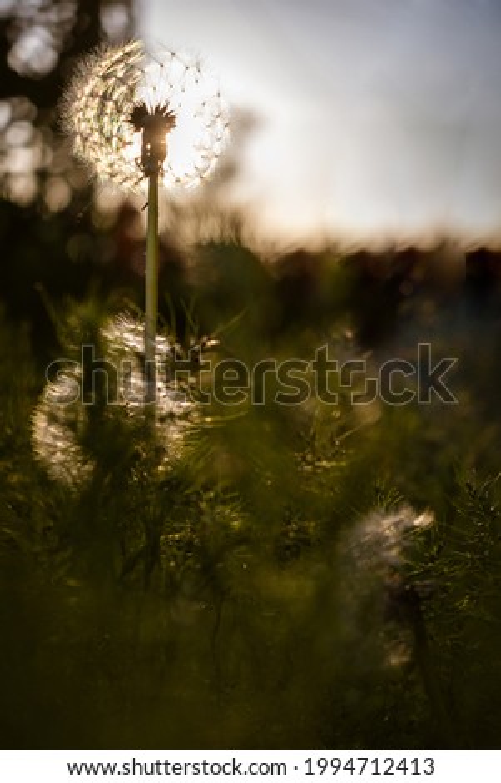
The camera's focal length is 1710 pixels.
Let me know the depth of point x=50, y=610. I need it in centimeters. ~51.9 cm
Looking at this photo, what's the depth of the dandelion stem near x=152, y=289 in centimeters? ~54.6 cm
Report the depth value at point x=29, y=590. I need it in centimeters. ~52.2 cm
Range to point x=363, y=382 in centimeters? ~53.8 cm
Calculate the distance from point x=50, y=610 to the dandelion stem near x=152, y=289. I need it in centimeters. ~10.7 cm
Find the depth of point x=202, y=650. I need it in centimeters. ~51.4 cm
